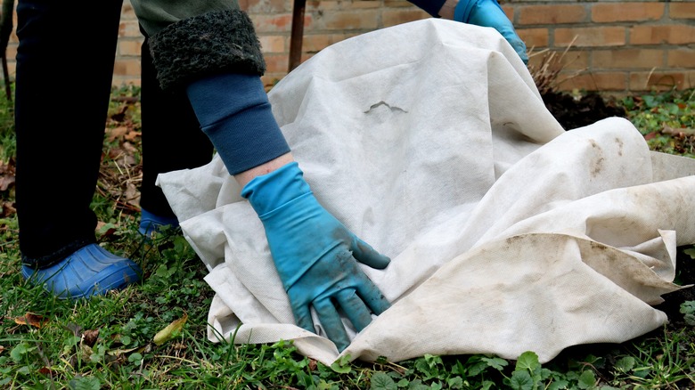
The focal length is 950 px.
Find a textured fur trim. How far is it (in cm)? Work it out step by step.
Position in the image: (206, 48)
Endpoints: (152, 58), (257, 39)
Span in the image = sqrt((257 - 152)^2 + (58 - 39)^2) = 107 px
True span: about 15.4 cm
Distance from the camera = focal length * true span / span in the image = 950 * 15.4 / 107 = 136.7 cm
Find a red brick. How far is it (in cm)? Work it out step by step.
Position in the image: (627, 59)
Endpoints: (592, 60), (663, 58)
Span in the image = sqrt((663 - 592)^2 + (60 - 58)^2) = 71 px
True span: about 19.7 cm
Distance from the camera = focal length * true span / span in the image = 950 * 19.7 / 71 = 263.6 cm
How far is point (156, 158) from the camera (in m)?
1.816
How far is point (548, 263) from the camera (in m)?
1.313
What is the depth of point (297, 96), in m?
1.591
